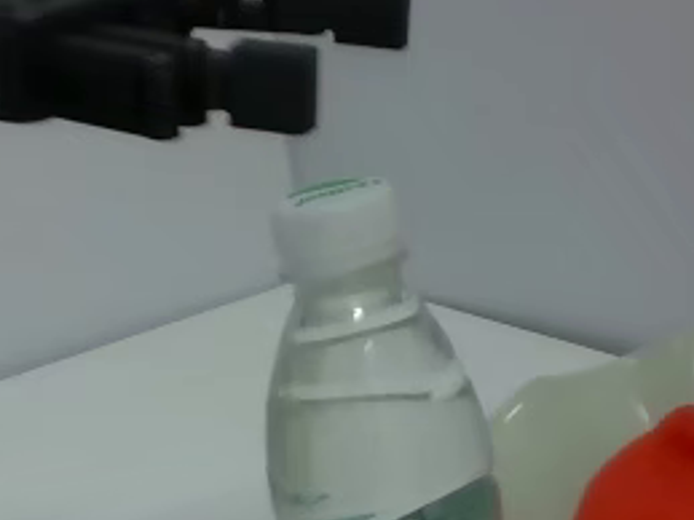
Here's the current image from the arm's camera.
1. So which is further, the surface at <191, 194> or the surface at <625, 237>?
the surface at <191, 194>
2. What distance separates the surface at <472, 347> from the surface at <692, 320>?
roughly 0.128 m
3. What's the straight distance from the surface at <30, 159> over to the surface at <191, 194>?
roughly 0.103 m
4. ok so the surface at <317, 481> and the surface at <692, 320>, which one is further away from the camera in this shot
the surface at <692, 320>
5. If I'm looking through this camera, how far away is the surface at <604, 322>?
roughly 0.788 m
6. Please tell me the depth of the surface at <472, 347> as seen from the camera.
roughly 0.825 m
